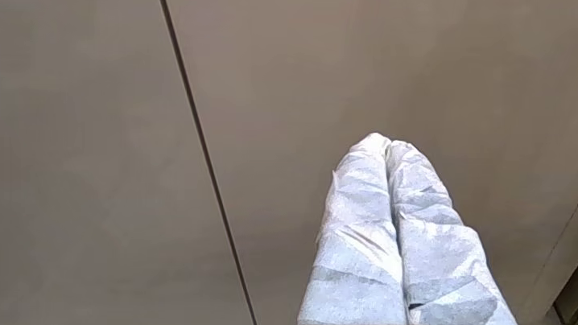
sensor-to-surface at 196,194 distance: 578 mm
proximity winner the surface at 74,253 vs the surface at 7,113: the surface at 7,113
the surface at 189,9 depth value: 415 mm
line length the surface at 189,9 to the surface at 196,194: 224 mm
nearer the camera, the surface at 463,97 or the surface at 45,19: the surface at 45,19
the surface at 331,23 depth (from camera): 438 mm
